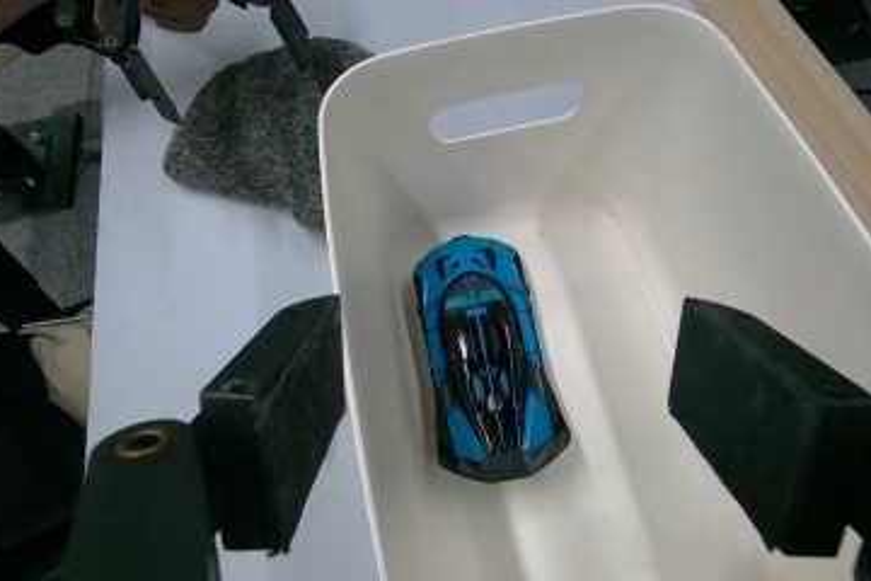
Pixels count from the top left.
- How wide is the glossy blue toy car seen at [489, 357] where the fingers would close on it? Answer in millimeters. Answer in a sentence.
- The span of the glossy blue toy car seen at [489, 357] from edge to edge is 63 millimeters.
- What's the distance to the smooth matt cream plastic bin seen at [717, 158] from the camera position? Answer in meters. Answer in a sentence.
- The depth of the smooth matt cream plastic bin seen at [717, 158] is 0.255 meters.
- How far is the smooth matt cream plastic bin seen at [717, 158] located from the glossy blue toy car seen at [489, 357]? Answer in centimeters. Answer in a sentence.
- Taking depth into account, the smooth matt cream plastic bin seen at [717, 158] and the glossy blue toy car seen at [489, 357] are 15.1 centimeters apart.
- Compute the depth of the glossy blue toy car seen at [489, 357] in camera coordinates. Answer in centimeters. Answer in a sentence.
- The glossy blue toy car seen at [489, 357] lies at roughly 28.7 centimeters from the camera.
